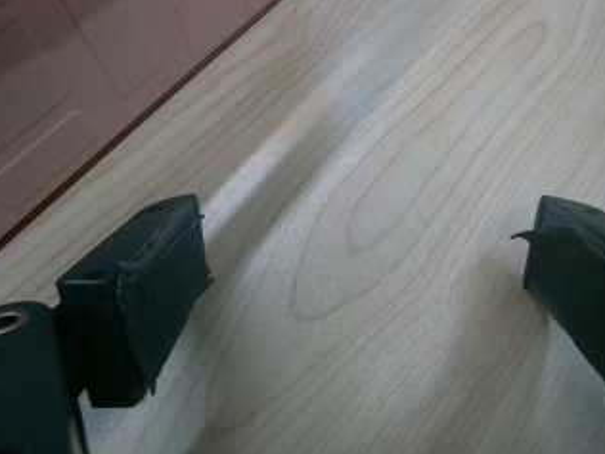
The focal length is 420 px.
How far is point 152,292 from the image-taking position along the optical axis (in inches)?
2.78

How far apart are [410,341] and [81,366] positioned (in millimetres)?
65

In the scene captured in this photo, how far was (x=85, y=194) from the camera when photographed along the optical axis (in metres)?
0.116

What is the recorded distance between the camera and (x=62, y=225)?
0.368 feet

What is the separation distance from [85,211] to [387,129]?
0.085 metres

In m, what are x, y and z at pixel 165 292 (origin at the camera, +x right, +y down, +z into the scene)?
(-0.024, 0.012, 0.075)

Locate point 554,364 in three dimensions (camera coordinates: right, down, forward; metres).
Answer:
(0.057, 0.031, 0.090)

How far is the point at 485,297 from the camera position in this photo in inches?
3.83

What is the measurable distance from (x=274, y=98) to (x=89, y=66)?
0.049m

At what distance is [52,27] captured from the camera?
8.6cm

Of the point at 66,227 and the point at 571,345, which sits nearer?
the point at 571,345

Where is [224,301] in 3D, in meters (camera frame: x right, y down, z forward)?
(-0.018, 0.018, 0.101)

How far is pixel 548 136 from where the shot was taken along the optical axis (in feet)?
0.379

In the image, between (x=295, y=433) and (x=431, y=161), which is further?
(x=431, y=161)

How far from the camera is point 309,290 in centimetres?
10.1

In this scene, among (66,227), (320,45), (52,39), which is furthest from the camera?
(320,45)

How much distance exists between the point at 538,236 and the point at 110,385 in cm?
8.3

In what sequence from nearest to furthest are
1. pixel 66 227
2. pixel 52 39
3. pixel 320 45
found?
pixel 52 39 < pixel 66 227 < pixel 320 45

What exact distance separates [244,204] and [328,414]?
0.183 feet

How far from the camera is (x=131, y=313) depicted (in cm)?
6.5

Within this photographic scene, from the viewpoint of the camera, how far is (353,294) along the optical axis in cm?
10.0

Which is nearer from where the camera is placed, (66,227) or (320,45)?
(66,227)

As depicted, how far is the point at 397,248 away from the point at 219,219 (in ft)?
0.153
